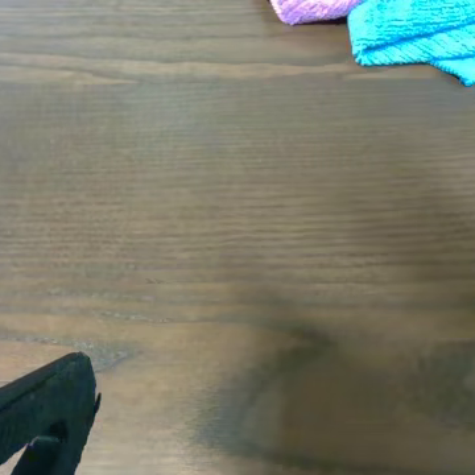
(1) How much farther forward along the gripper's pointing direction is the cloth near 463,34 than the fingertips? I need it in centimeters.
Solution: 23.7 centimetres
(2) Seen from my wrist camera, is the cloth near 463,34 above or below my line, and how far? I need it in centimeters.
Solution: 7.5 centimetres up
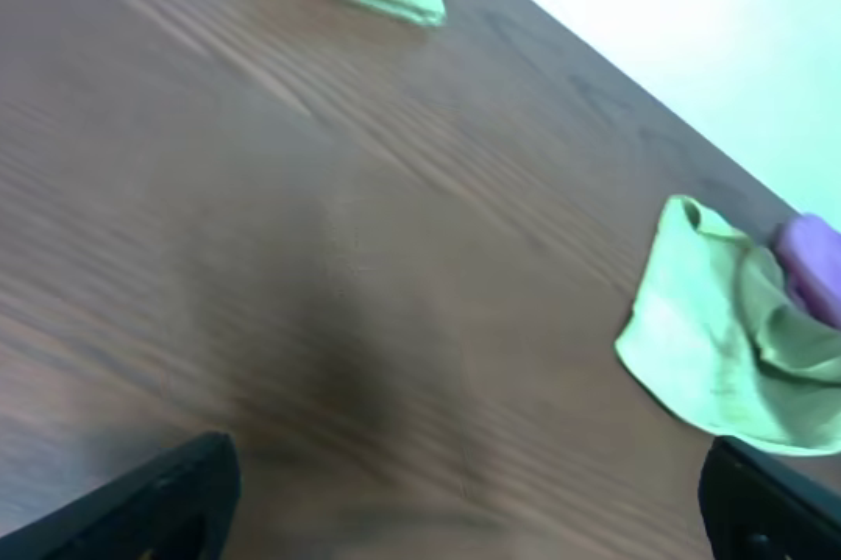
(3) How much farther forward along the gripper's pointing direction is the cloth near 774,381 than the fingertips? I need it in centimeters.
Solution: 25.9 centimetres
